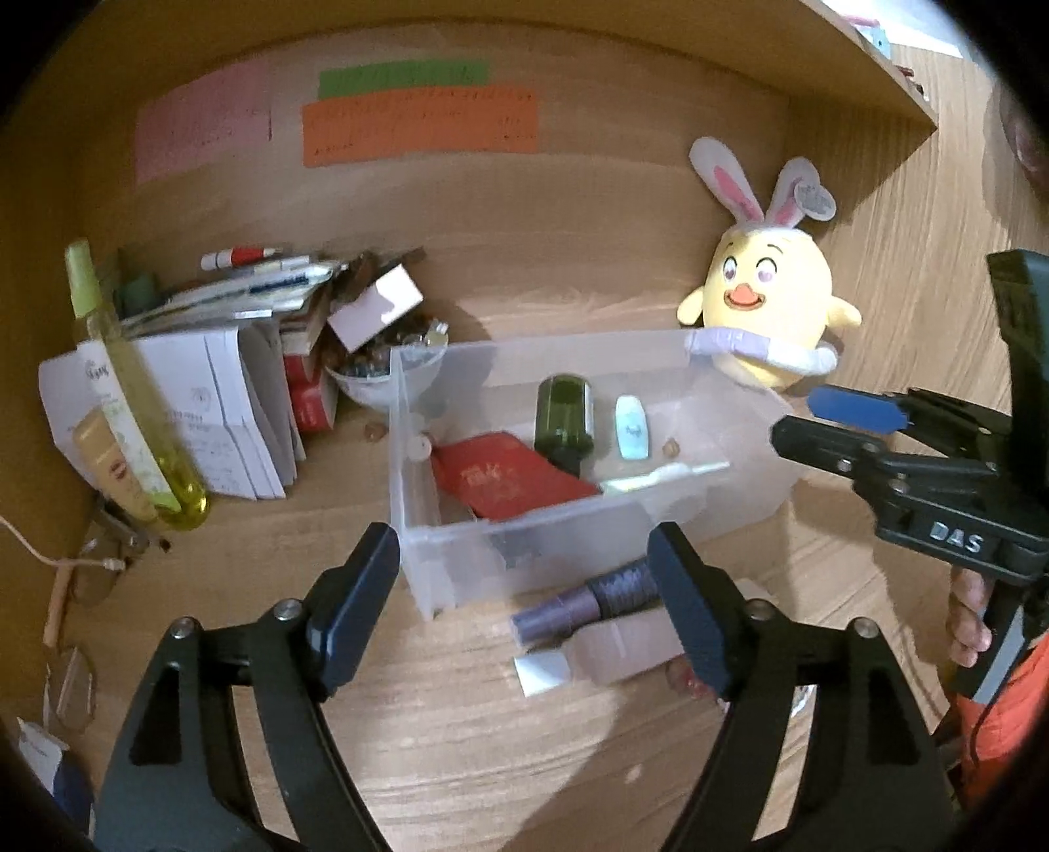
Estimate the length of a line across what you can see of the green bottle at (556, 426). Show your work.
True size ≈ 4.0 cm
Opposite edges: (535, 426), (593, 426)
Size in the image = 593 − 535 = 58 px
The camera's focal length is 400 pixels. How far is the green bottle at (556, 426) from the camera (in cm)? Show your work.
Distance from the camera = focal length × true size ÷ size in the image = 400 × 4.0 ÷ 58 = 27.6 cm
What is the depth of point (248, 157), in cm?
22.7
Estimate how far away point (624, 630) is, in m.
0.177
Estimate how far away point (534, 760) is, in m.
0.136
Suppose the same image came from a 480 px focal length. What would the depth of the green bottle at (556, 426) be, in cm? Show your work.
Distance from the camera = focal length × true size ÷ size in the image = 480 × 4.0 ÷ 58 = 33.1 cm
